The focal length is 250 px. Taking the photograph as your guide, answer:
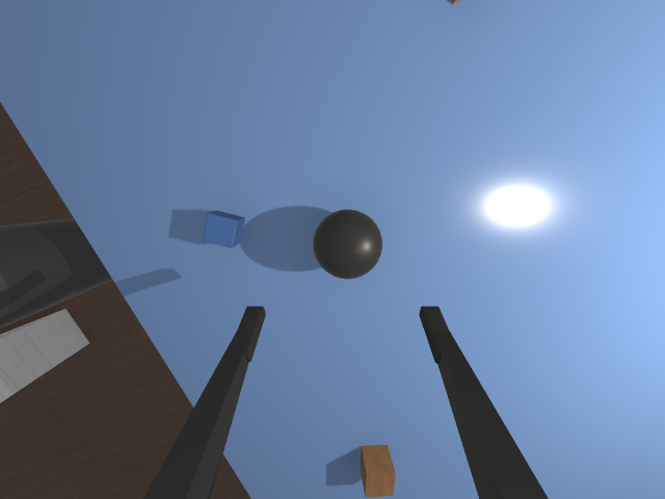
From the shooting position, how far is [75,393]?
4.026 feet

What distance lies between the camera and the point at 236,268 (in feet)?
0.767

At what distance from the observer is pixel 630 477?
332 millimetres

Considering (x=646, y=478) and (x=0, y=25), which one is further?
(x=646, y=478)

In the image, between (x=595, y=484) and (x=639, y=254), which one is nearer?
(x=639, y=254)

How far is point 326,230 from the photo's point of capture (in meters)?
0.186

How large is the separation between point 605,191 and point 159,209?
414 millimetres

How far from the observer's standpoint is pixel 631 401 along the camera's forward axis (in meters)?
0.303

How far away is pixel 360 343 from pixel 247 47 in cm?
27.9

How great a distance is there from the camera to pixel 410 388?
0.907 ft

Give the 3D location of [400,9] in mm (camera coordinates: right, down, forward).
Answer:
(53, -188, 198)

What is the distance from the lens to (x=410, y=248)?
0.241 meters

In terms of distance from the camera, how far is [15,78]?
190mm

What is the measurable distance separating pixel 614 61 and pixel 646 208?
14.3 cm

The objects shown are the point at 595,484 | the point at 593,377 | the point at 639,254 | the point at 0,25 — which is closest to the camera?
the point at 0,25

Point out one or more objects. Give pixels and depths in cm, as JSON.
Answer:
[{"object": "block", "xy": [223, 229], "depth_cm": 20.2}, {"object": "ball", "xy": [347, 243], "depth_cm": 17.8}]

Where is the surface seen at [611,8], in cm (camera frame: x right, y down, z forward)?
(23.1, -19.9, 20.8)

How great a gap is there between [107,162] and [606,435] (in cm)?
61.4
